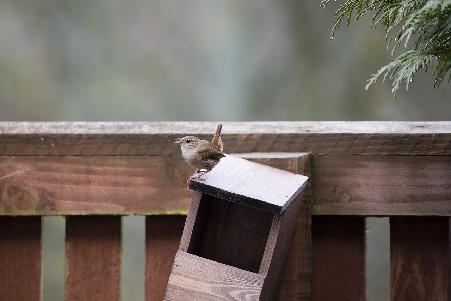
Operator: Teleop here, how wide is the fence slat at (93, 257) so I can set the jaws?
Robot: 8.2 cm
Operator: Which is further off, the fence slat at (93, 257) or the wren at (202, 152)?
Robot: the fence slat
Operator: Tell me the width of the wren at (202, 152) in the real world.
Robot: 5.2 cm
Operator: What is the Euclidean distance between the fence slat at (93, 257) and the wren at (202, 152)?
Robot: 26.7 cm
